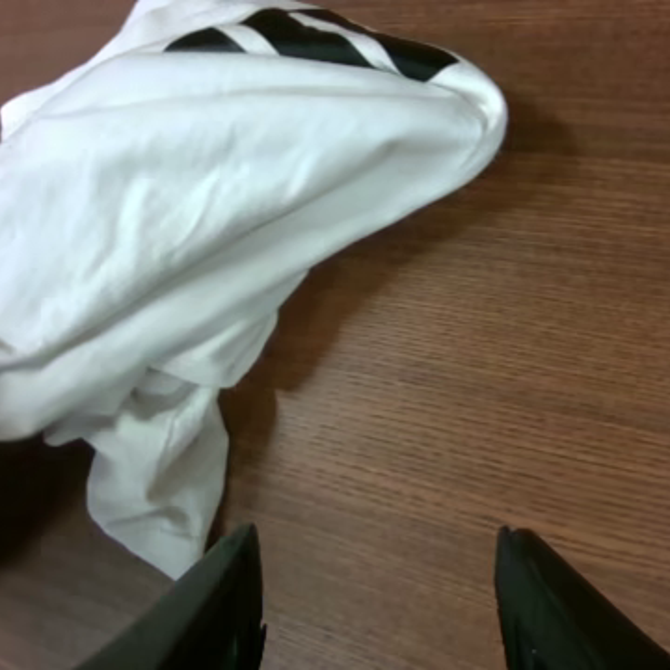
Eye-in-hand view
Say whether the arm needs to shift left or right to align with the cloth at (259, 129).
left
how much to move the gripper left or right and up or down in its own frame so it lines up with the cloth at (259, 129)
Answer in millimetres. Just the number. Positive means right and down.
(-46, -49)
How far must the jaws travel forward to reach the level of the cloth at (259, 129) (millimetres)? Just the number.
143
